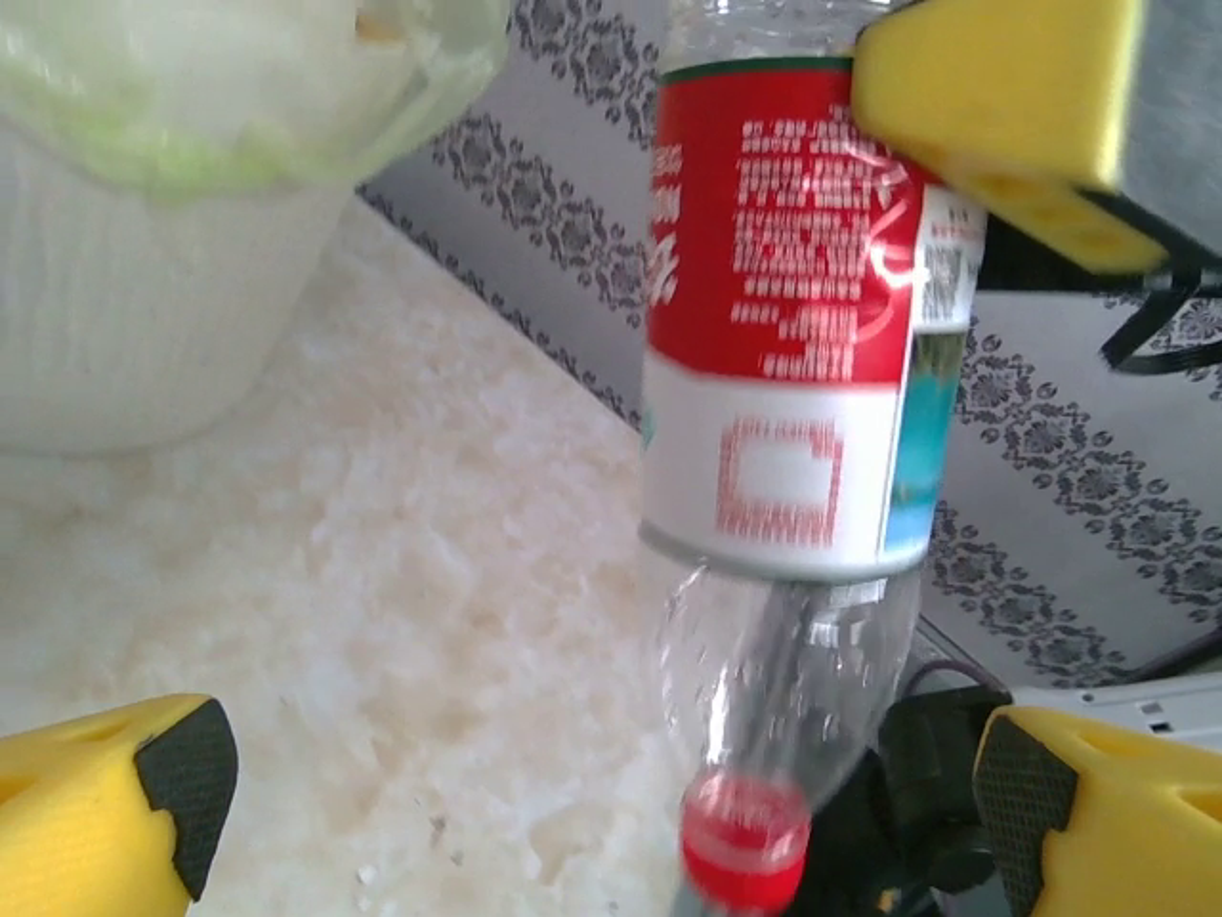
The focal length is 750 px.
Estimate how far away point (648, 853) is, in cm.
40.8
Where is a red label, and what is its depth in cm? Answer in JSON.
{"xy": [787, 218], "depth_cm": 12.7}
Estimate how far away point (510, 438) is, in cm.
56.8
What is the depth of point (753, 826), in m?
0.180
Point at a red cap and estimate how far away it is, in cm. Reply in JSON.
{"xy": [745, 826], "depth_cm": 18.1}
